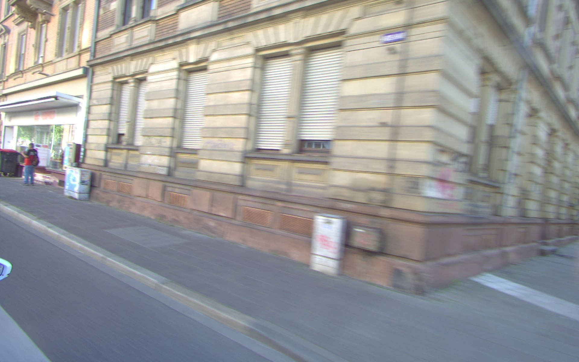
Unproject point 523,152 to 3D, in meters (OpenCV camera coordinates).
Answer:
(5.97, -0.90, 7.65)

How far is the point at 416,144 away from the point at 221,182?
4.28 meters

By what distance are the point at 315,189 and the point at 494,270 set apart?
13.9ft

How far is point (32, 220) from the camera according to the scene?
6.59 m

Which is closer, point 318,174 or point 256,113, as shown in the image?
point 318,174

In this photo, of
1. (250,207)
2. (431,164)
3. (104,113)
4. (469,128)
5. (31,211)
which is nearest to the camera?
(431,164)

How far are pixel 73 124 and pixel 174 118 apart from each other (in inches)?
253

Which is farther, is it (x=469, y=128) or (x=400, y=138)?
(x=469, y=128)

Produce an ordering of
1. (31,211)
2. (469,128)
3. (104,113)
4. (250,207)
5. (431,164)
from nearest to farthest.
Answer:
(431,164), (469,128), (250,207), (31,211), (104,113)

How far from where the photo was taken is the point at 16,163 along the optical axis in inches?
596

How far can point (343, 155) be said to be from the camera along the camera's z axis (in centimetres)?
530

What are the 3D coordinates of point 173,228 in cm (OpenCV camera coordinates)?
(-283, 93, 720)

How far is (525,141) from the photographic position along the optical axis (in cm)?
873

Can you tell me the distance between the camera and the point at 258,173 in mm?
6544

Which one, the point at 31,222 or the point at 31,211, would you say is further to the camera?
the point at 31,211

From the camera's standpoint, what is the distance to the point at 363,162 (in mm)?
5031

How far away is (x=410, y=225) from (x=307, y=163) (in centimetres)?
224

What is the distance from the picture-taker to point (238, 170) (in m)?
6.70

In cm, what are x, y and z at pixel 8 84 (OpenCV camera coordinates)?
(-1621, -575, 1706)

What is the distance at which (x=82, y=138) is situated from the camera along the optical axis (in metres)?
11.0

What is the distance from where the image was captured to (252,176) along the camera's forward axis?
6655 mm

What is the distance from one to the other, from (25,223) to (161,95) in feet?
14.4

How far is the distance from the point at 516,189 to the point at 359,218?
524 centimetres
